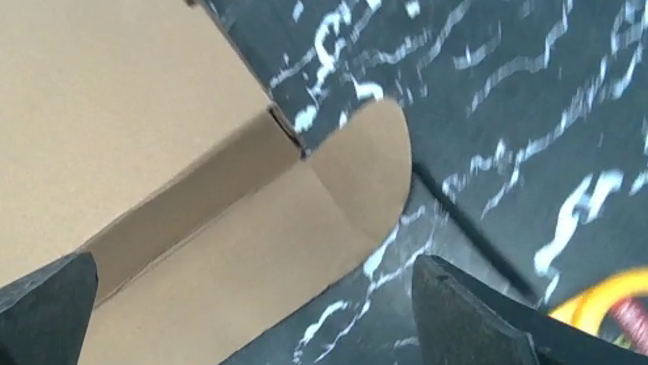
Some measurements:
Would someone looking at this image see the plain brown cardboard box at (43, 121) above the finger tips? Yes
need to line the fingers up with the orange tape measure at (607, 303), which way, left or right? Right
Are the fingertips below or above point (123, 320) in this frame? Above
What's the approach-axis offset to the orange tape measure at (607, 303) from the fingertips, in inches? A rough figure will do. ~1 in
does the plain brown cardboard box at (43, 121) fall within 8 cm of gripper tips No
